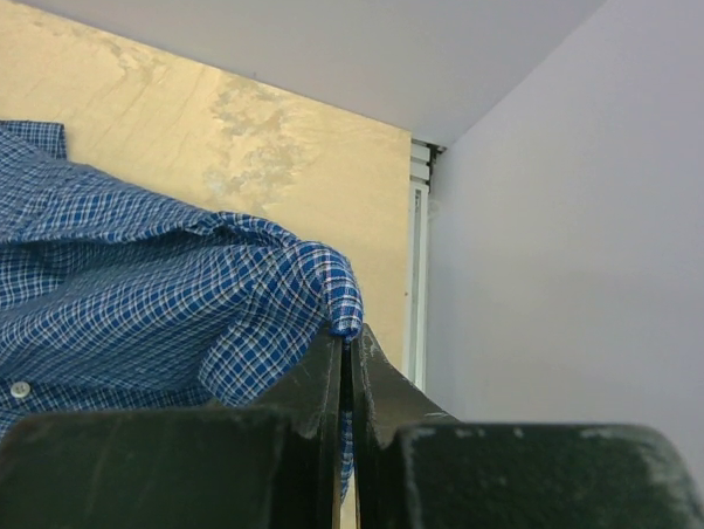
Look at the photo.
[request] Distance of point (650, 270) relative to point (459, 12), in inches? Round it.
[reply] approx. 12 in
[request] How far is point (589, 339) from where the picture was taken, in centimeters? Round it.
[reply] approx. 37 cm
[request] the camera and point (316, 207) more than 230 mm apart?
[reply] yes
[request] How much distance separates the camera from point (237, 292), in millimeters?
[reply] approx. 184 mm
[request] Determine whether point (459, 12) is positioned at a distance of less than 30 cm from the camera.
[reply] no
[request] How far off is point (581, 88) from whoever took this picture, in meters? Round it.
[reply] approx. 0.44 m
